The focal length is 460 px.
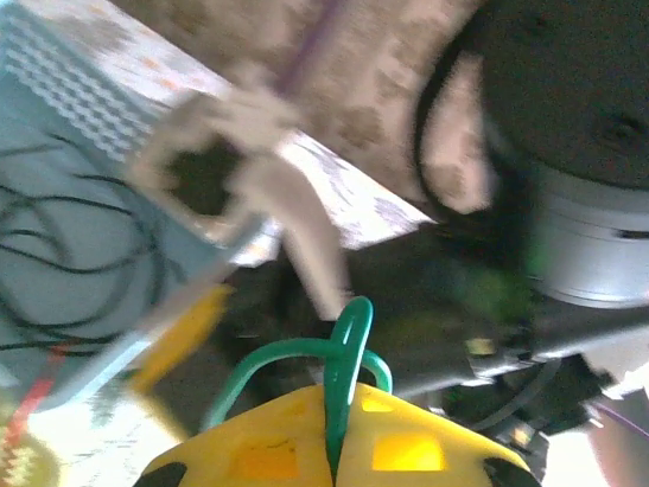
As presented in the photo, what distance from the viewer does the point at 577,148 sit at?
72mm

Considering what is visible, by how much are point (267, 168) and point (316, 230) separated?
0.024m

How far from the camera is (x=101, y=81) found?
37.2cm

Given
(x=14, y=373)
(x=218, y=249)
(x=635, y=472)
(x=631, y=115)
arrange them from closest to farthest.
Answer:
1. (x=631, y=115)
2. (x=14, y=373)
3. (x=218, y=249)
4. (x=635, y=472)

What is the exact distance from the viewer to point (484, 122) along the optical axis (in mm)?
82

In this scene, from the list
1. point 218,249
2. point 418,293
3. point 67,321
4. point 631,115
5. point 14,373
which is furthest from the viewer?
point 218,249

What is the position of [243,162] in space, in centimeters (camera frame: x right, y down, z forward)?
(-2.1, -2.1, 11.9)

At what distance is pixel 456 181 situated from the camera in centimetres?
65.0

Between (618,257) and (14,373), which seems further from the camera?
(14,373)

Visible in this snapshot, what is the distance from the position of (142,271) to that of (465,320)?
30.2 centimetres

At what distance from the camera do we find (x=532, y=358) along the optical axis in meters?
0.144

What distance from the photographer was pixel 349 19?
557 millimetres

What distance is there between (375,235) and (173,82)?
0.297m

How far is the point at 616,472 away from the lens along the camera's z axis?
19.99 inches

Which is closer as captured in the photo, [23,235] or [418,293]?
[418,293]

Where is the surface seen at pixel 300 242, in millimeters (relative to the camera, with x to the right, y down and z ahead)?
(-7, 0, 132)

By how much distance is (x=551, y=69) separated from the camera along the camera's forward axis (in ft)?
0.260

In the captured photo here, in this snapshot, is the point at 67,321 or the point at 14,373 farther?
the point at 67,321

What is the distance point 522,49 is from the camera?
0.083 meters

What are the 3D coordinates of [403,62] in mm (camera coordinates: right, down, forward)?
(99, -225, 569)

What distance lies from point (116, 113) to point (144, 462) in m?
0.270

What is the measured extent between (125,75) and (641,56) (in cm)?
53.2

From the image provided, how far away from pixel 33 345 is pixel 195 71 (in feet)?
1.274
